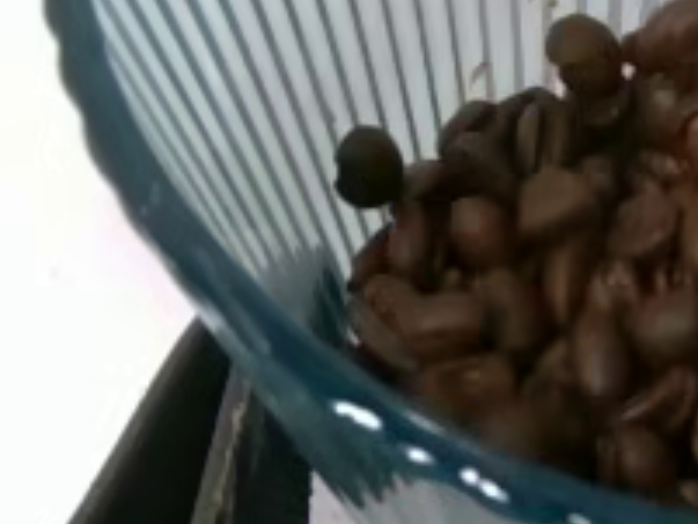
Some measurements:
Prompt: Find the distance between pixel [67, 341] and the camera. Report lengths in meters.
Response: 0.447 meters

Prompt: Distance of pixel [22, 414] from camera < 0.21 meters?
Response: No

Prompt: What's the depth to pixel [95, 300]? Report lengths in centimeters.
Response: 43.8 centimeters

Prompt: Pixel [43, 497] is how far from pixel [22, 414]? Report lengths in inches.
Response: 2.0 inches

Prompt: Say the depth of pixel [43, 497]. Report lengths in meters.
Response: 0.495 meters

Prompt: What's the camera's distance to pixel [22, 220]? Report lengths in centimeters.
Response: 41.3 centimeters

